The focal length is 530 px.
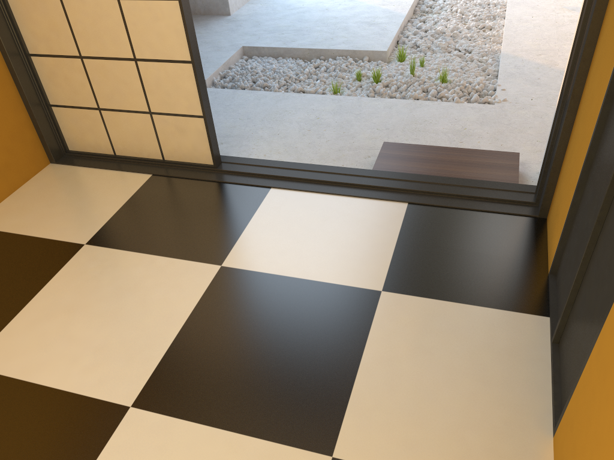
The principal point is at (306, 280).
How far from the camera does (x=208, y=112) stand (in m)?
2.55

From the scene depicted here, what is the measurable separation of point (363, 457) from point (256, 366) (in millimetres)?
475

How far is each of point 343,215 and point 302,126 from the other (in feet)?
3.95

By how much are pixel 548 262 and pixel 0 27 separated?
2634mm

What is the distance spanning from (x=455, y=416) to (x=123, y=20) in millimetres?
2139

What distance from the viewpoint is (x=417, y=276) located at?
203 centimetres

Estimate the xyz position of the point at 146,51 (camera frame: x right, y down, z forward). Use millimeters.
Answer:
(-729, -1039, 2407)

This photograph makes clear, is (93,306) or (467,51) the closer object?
(93,306)

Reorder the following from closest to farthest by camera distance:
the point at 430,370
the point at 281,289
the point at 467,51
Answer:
the point at 430,370 < the point at 281,289 < the point at 467,51

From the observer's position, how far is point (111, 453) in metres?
1.56

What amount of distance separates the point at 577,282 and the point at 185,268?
1.43 meters

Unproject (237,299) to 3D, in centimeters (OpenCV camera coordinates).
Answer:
(-26, 8, 201)

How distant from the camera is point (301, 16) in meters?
4.83

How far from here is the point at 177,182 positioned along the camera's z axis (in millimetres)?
2669

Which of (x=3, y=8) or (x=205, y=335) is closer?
(x=205, y=335)

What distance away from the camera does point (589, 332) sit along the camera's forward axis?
1373 millimetres

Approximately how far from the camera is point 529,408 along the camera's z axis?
1568 millimetres

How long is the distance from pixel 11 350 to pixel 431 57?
357cm

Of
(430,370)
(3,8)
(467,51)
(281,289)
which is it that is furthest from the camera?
(467,51)

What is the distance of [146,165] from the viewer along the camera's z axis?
2818 millimetres

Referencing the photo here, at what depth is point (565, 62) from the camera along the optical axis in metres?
3.77

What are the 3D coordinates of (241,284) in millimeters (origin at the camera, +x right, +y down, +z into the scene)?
(-257, 17, 2070)

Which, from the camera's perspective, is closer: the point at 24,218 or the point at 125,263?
the point at 125,263
